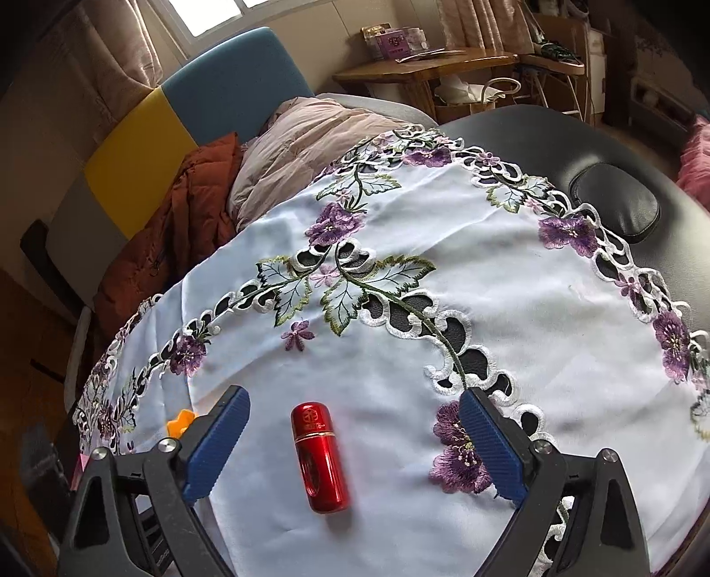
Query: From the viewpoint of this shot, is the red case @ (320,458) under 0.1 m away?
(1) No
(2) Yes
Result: 1
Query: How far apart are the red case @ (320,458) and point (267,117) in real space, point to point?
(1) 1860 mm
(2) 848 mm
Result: 2
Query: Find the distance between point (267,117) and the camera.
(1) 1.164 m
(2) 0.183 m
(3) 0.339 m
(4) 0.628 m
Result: 4
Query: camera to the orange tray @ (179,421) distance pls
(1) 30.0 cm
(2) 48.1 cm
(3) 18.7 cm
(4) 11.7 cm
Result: 3
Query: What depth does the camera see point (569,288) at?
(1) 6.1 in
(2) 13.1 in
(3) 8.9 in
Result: 1
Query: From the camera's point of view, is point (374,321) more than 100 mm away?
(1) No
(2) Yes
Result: 2
